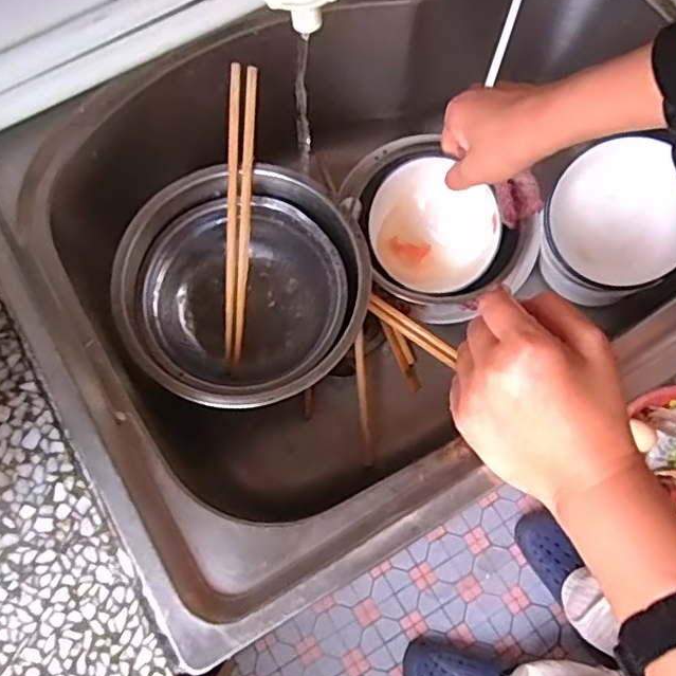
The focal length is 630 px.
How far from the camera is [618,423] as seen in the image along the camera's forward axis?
340 mm

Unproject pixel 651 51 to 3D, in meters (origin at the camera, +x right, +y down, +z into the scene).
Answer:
(0.187, -0.171, 0.380)

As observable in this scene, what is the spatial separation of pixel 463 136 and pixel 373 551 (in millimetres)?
324

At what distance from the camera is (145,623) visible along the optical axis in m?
0.364

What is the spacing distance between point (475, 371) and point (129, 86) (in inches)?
13.19

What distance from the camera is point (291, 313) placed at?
21.01 inches

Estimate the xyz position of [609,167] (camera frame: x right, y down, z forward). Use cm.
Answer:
(23.8, -14.9, 55.4)

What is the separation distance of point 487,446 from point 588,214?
0.302 meters

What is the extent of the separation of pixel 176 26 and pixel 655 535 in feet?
1.486

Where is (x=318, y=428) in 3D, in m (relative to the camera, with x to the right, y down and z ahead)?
(-0.018, 0.085, 0.587)

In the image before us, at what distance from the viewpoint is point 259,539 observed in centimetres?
38.6

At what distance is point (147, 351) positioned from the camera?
0.463m

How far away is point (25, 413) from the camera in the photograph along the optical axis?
1.306ft

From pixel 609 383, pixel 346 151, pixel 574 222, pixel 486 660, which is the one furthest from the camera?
pixel 486 660

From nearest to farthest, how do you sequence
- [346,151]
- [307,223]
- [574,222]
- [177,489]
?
[177,489] → [307,223] → [574,222] → [346,151]

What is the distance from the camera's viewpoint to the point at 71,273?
44.0 cm

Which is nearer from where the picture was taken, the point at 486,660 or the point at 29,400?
the point at 29,400

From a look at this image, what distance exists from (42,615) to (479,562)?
905mm

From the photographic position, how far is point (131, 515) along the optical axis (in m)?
0.371

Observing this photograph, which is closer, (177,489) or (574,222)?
(177,489)

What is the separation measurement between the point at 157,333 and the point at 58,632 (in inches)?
8.33

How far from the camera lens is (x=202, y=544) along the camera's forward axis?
15.13 inches

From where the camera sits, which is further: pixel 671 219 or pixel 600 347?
pixel 671 219
